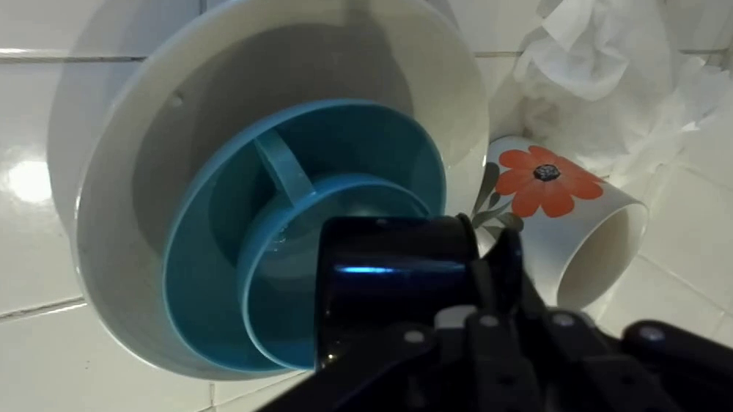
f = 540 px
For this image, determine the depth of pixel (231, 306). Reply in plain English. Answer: It's roughly 25.9 centimeters from the lens.
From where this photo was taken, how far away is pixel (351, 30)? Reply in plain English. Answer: About 24.1 centimeters.
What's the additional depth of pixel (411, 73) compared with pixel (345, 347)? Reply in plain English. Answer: I'd say 11.0 centimeters.
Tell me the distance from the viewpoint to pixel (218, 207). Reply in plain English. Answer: Around 24.4 centimeters.
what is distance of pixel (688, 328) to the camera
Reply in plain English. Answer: The depth is 55.2 centimeters.
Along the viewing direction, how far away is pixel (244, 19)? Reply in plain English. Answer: The depth is 20.6 centimeters.
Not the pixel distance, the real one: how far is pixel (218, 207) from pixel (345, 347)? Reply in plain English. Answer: Straight line: 10.9 centimeters.
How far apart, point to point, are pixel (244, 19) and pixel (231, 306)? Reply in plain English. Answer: Estimated: 13.0 centimeters.
